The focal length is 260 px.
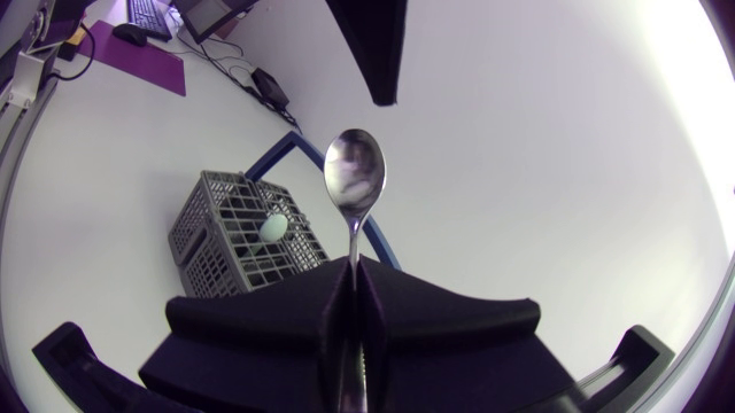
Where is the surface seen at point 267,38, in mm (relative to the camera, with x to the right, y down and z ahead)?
(-571, -987, 1378)

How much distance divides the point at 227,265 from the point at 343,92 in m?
0.922

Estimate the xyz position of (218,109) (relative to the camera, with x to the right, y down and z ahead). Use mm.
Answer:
(-381, -232, 623)

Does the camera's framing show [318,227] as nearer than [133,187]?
No

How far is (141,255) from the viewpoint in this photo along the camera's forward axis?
0.732ft

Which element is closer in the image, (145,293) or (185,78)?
(145,293)

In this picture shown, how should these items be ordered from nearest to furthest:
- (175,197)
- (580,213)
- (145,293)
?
(145,293) < (175,197) < (580,213)

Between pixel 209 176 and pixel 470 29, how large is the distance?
1.004 m

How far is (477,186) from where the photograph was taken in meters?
0.721

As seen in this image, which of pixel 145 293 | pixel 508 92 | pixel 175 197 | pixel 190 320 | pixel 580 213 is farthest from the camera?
pixel 508 92

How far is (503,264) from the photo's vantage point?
64.6 centimetres

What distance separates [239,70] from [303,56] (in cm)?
33.5

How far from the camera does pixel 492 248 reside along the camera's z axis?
2.199 ft

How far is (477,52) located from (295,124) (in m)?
0.783

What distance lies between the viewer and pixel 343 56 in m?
1.038

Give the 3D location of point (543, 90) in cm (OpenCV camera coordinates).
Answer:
(61.1, -33.9, 64.5)

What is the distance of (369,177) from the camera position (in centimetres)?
11.5

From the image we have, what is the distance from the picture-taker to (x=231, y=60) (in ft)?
3.292

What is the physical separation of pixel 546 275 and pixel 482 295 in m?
0.201

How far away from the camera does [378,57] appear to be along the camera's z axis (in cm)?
15.6

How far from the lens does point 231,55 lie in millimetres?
1064

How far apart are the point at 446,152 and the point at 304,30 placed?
1.044 meters

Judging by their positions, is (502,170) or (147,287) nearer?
(147,287)
